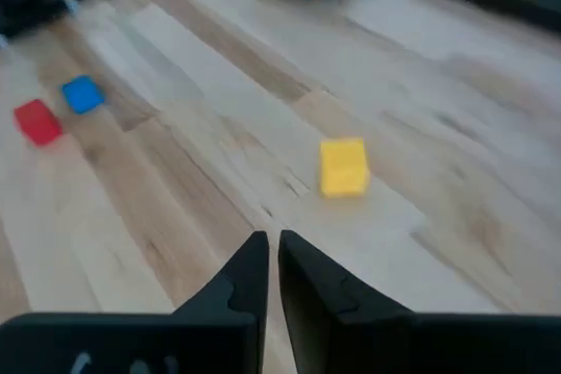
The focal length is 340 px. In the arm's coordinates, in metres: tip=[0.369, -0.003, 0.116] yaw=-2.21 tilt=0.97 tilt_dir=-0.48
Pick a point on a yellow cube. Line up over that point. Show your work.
Yellow cube: at (343, 167)
Going straight down, the gripper lands at: (304, 327)
Error right in the image ≈ 0.037 m
Error up in the image ≈ 0.096 m
Image right, in the arm's axes = (cos(yaw), sin(yaw)) = (cos(-2.21), sin(-2.21)) = (-0.597, -0.803)
Image up, in the arm's axes = (-sin(yaw), cos(yaw)) = (0.803, -0.597)
Move = error right × image right + error up × image up = 0.037 × (-0.597, -0.803) + 0.096 × (0.803, -0.597) = (0.055, -0.087) m
Target = tip + move = (0.369, -0.003) + (0.055, -0.087) = (0.424, -0.090) m
Length of the move = √(0.055² + (-0.087)²) = 0.103 m
Lined up before the move (within 0.02 m)? 0.103 ≥ 0.02, so no
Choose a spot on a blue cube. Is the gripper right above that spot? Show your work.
Blue cube: at (83, 93)
Going straight down, the gripper lands at: (304, 327)
Error right in the image ≈ -0.198 m
Error up in the image ≈ 0.226 m
Image right, in the arm's axes = (cos(yaw), sin(yaw)) = (cos(-2.21), sin(-2.21)) = (-0.597, -0.803)
Image up, in the arm's axes = (-sin(yaw), cos(yaw)) = (0.803, -0.597)
Move = error right × image right + error up × image up = -0.198 × (-0.597, -0.803) + 0.226 × (0.803, -0.597) = (0.300, 0.024) m
Target = tip + move = (0.369, -0.003) + (0.300, 0.024) = (0.669, 0.021) m
Length of the move = √(0.300² + 0.024²) = 0.301 m
Lined up (within 0.02 m)? 0.301 ≥ 0.02, so no
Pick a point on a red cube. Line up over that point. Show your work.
Red cube: at (37, 121)
Going straight down, the gripper lands at: (304, 327)
Error right in the image ≈ -0.228 m
Error up in the image ≈ 0.183 m
Image right, in the arm's axes = (cos(yaw), sin(yaw)) = (cos(-2.21), sin(-2.21)) = (-0.597, -0.803)
Image up, in the arm's axes = (-sin(yaw), cos(yaw)) = (0.803, -0.597)
Move = error right × image right + error up × image up = -0.228 × (-0.597, -0.803) + 0.183 × (0.803, -0.597) = (0.283, 0.074) m
Target = tip + move = (0.369, -0.003) + (0.283, 0.074) = (0.652, 0.071) m
Length of the move = √(0.283² + 0.074²) = 0.293 m
Lined up before the move (within 0.02 m)? 0.293 ≥ 0.02, so no
